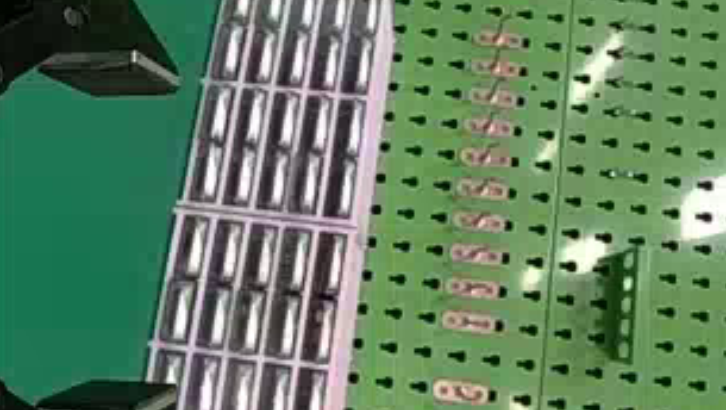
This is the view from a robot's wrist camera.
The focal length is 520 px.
the spot at (341, 5) distance to camera: 68.4 cm
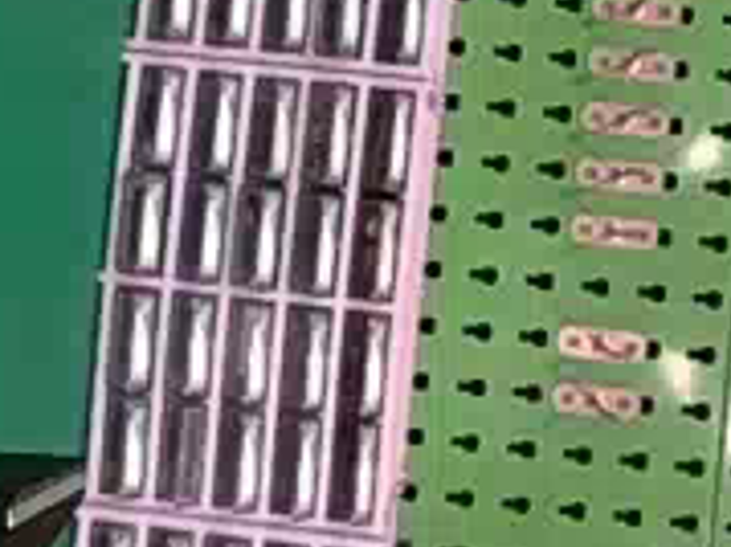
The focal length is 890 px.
the spot at (524, 438) distance to camera: 78.0 cm
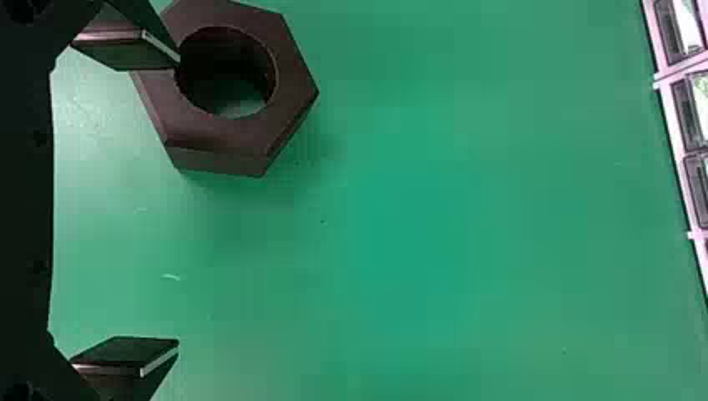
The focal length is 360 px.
the spot at (555, 281) distance to camera: 30.4 cm
